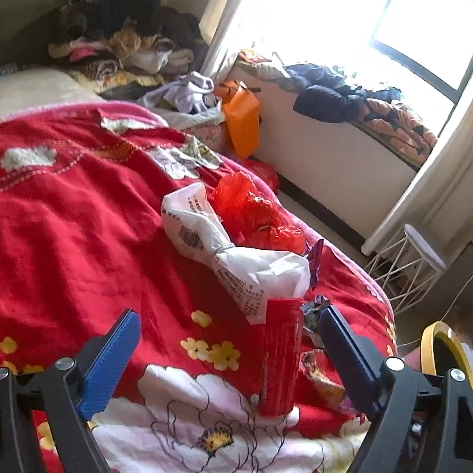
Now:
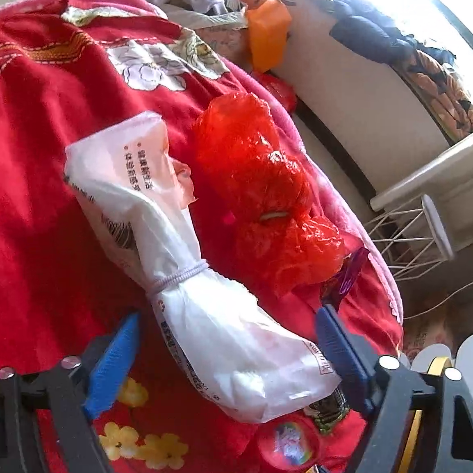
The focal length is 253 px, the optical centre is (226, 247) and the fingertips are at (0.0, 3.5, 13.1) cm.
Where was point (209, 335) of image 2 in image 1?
[241, 261]
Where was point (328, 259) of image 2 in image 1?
[295, 241]
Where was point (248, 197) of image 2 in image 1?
[248, 220]
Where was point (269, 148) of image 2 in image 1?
[254, 195]
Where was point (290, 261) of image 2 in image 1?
[275, 244]
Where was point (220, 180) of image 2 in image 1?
[233, 216]
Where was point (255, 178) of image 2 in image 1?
[250, 211]
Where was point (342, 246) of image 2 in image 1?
[302, 235]
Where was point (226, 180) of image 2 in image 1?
[236, 216]
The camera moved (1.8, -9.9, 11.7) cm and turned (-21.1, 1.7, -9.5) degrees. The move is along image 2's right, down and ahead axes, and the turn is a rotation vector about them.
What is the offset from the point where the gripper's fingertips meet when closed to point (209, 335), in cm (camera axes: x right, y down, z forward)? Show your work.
Same point in image 1: (241, 261)
Lens distortion: small
Without the rotation = (241, 261) rotated by (21.1, -1.7, 9.5) degrees = (239, 167)
Shift in y = 167 - 335 = -168 px
Pixels from centre = 167 - 247 = -80 px
Depth = (focal length * move down - pixels from centre * move ahead) / shift = (253 * (-9.9) - (-80) * 11.7) / (-168) = (-2504.7 - (-936)) / (-168) = -1568.7 / (-168) = 9.3 cm
Right of the camera ≈ -0.6 cm
Down from the camera ≈ 3.4 cm
From the fingertips = (right, down, depth) - fingertips = (-0.6, 3.4, 9.3) - (0.0, 3.5, 13.1) = (-0.6, -0.1, -3.8) cm
Between the fingers? maybe
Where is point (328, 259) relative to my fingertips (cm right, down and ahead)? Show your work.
Same point in image 1: (295, 241)
Lens distortion: small
Without the rotation = (295, 241) rotated by (21.1, -1.7, 9.5) degrees = (300, 156)
Shift in y = 156 - 259 = -103 px
Pixels from centre = 156 - 247 = -91 px
Depth = (focal length * move down - pixels from centre * move ahead) / shift = (253 * (-9.9) - (-91) * 11.7) / (-103) = (-2504.7 - (-1064.7)) / (-103) = -1440 / (-103) = 14.0 cm
Right of the camera ≈ 6.0 cm
Down from the camera ≈ 0.7 cm
From the fingertips = (right, down, depth) - fingertips = (6.0, 0.7, 14.0) - (0.0, 3.5, 13.1) = (6.0, -2.8, 0.9) cm
Between the fingers? no
